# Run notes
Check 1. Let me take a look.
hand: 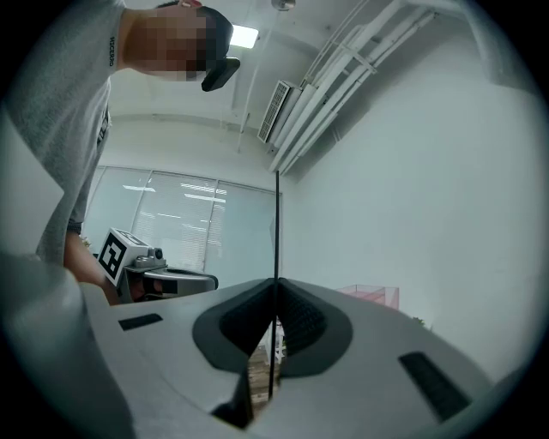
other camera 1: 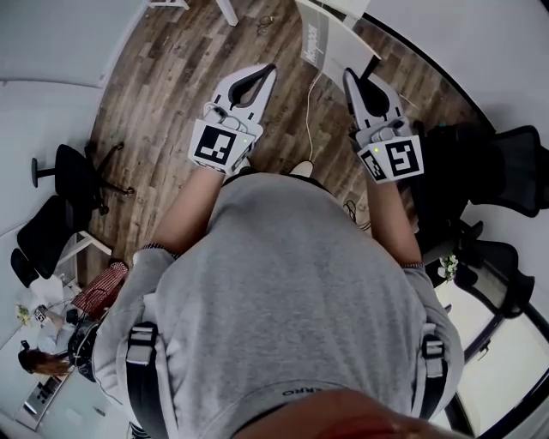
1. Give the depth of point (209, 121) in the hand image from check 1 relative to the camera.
Maybe 1.84 metres.
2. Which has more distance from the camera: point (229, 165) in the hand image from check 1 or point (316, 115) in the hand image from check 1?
Point (229, 165) in the hand image from check 1, I'd say.
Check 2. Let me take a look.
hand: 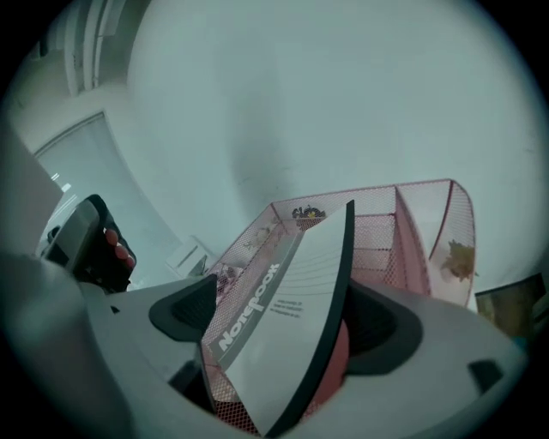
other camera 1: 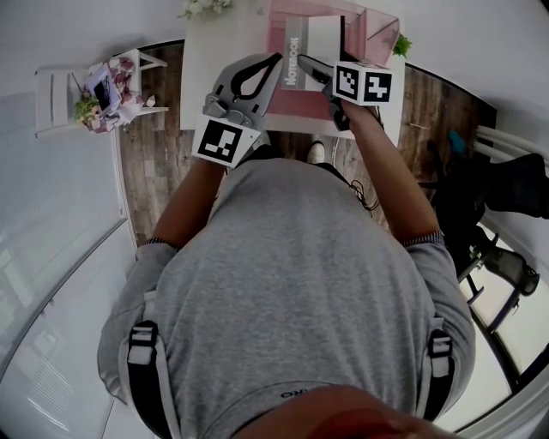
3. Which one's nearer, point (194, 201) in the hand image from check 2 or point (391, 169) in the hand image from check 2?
Closer: point (391, 169) in the hand image from check 2
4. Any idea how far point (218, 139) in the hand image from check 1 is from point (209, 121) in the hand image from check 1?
~0.41 metres
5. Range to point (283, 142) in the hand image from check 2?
Estimated at 0.36 metres.
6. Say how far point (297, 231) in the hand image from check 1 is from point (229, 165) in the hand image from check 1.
They're about 1.47 metres apart.
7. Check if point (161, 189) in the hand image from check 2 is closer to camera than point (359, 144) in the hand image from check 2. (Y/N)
N
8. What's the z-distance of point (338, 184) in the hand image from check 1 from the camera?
Close to 1.31 metres.
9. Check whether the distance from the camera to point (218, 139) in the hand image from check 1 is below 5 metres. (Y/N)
Y
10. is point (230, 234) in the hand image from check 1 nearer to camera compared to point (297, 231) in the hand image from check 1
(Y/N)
Y
